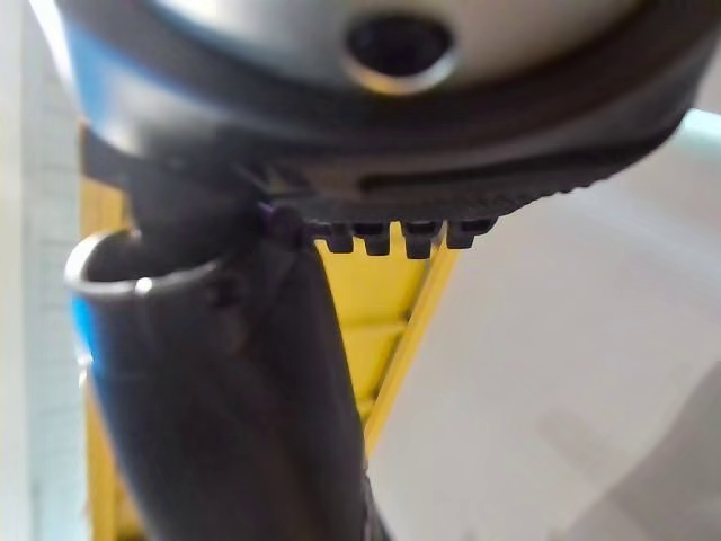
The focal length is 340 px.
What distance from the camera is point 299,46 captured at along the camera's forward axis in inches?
1.75

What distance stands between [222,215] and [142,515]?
52 millimetres

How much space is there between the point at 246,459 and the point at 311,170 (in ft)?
0.159

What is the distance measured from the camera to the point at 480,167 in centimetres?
5.7

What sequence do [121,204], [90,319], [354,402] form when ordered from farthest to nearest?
[121,204] → [354,402] → [90,319]

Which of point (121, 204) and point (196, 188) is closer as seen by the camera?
point (196, 188)

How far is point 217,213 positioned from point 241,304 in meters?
0.015

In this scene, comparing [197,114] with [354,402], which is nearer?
[197,114]

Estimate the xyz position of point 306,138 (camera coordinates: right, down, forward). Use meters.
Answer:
(-0.009, -0.020, 0.051)

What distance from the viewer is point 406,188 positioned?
0.198 ft

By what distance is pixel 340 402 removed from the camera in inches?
2.69

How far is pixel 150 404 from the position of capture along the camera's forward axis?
0.165 feet

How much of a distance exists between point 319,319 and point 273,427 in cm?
2.0

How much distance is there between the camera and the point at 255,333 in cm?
5.2

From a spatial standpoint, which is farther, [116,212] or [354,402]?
[116,212]

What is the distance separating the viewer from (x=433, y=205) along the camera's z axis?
65 mm

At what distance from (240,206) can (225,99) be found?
0.015 m

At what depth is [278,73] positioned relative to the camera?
47 mm

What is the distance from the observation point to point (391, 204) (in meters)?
0.063

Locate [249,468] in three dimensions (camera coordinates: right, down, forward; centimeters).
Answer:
(-2.0, 3.2, 5.7)

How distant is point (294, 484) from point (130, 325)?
0.129 ft

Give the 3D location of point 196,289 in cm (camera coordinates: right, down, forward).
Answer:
(-2.4, 0.2, 4.6)

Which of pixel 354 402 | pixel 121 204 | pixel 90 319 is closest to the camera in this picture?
pixel 90 319
